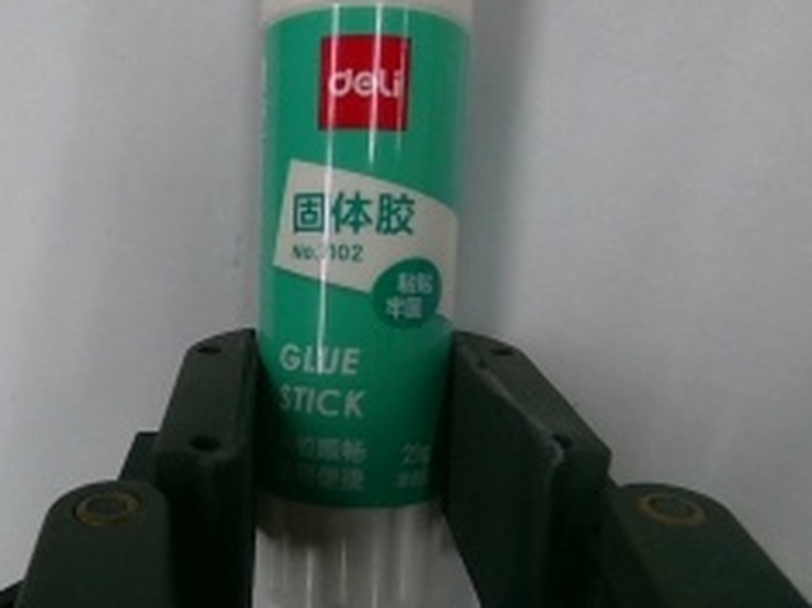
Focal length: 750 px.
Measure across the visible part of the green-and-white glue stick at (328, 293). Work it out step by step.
True size ≈ 2.2 cm
Edges: (260, 293), (450, 295)
Size in the image = √((450 − 260)² + (295 − 293)²) = 190 px
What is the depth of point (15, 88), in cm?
12.3
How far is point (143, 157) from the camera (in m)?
0.119
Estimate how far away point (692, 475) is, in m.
0.102
